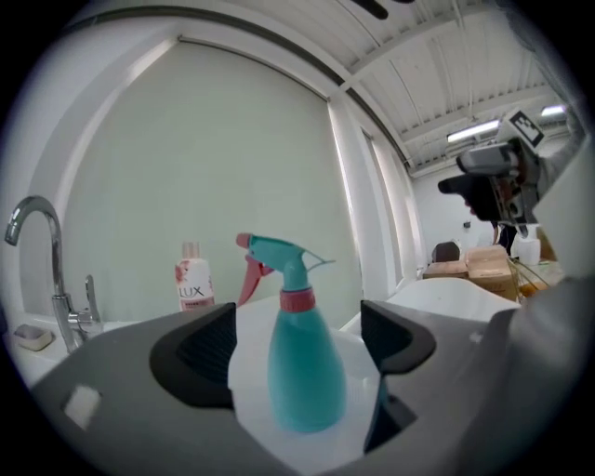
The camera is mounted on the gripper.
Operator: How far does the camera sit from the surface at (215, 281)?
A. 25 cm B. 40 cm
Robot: B. 40 cm
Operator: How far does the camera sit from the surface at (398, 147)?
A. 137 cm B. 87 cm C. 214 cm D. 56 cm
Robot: C. 214 cm
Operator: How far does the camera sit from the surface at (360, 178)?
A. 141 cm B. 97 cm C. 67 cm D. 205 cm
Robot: B. 97 cm
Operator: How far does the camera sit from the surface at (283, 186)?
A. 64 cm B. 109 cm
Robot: A. 64 cm
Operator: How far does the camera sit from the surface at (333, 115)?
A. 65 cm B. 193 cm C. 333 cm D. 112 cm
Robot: D. 112 cm
